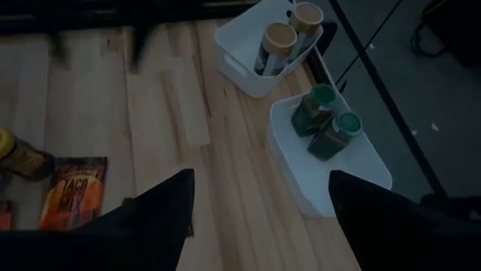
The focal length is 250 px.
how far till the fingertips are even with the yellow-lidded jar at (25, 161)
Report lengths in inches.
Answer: 8.0 in.
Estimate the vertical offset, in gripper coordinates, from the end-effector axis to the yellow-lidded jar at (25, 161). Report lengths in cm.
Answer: 9.4 cm down.
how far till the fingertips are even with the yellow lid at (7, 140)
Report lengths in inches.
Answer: 7.1 in.
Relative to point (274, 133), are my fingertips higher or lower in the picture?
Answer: Lower.
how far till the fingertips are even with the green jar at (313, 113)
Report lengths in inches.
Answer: 11.4 in.
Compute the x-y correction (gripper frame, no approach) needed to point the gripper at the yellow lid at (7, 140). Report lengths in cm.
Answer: 30.0 cm left, 5.4 cm down.
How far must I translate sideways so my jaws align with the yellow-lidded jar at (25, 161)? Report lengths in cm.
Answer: 30.9 cm left.
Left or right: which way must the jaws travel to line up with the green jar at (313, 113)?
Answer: Right.
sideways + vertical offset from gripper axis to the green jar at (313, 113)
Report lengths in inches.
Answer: 4.1 in right, 1.9 in down.
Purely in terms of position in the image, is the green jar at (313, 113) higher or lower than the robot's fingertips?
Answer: Higher.
